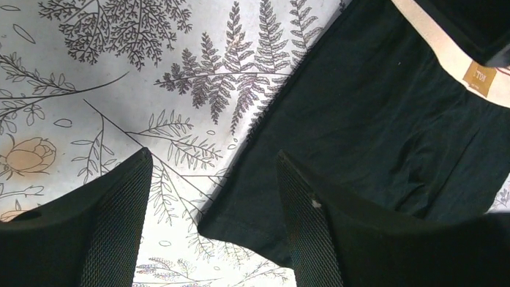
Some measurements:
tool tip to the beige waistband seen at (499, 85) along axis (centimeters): 11
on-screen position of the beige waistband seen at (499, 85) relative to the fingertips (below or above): above
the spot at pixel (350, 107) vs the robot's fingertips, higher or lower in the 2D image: higher
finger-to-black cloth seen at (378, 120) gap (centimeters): 13
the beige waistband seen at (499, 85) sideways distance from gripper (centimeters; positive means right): 25
